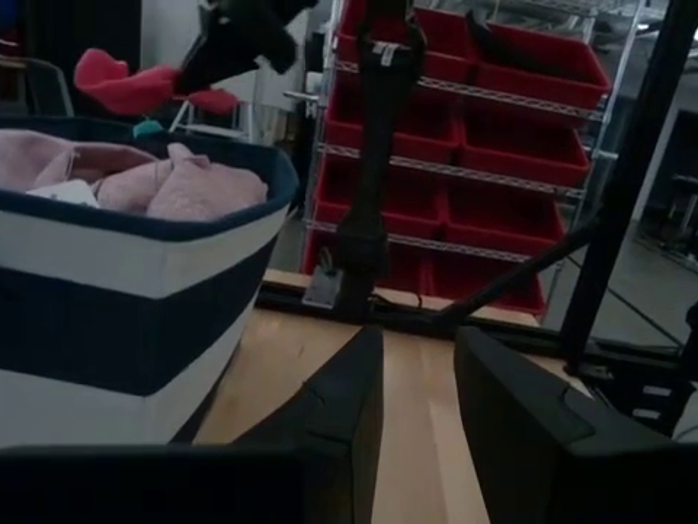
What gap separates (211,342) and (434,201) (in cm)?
191.1

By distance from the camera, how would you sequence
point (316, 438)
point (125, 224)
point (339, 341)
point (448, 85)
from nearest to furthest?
1. point (316, 438)
2. point (125, 224)
3. point (339, 341)
4. point (448, 85)

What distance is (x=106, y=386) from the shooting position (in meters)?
0.266

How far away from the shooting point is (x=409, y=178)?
2.091 m

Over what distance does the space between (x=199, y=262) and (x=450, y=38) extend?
206.6 centimetres

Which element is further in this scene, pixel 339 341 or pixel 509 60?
pixel 509 60

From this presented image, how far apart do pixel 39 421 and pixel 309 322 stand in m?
0.478

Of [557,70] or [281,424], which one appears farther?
[557,70]

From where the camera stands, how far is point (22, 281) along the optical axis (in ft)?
0.788

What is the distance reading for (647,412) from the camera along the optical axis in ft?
2.463

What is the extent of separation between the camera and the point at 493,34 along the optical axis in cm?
197.1

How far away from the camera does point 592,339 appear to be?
2.567 feet

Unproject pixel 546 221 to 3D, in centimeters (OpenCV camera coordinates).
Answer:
(93.6, -19.0, 217.7)

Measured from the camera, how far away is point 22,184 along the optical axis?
30.8 cm

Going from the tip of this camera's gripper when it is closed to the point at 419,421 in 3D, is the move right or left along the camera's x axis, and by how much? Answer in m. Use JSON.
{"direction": "right", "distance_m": 0.065}

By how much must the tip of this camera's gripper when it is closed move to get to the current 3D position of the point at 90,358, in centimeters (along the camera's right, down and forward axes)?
(-15.4, 3.1, 14.9)

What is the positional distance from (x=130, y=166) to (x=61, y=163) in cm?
3.8

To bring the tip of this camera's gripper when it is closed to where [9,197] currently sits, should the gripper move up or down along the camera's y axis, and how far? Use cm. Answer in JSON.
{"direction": "up", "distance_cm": 5.0}

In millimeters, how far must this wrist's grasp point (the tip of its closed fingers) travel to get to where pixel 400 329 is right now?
654

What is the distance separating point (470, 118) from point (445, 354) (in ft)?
5.275

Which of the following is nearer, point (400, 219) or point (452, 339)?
point (452, 339)

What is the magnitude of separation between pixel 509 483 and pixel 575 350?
757 millimetres

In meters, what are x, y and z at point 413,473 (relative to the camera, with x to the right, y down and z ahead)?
(0.064, 0.207, 0.454)

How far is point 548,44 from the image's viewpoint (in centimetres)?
199.7

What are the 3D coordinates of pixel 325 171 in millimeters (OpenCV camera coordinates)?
(-104, -409, 2142)

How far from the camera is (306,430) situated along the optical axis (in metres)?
0.061

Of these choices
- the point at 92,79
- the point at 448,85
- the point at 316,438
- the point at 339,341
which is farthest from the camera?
the point at 448,85
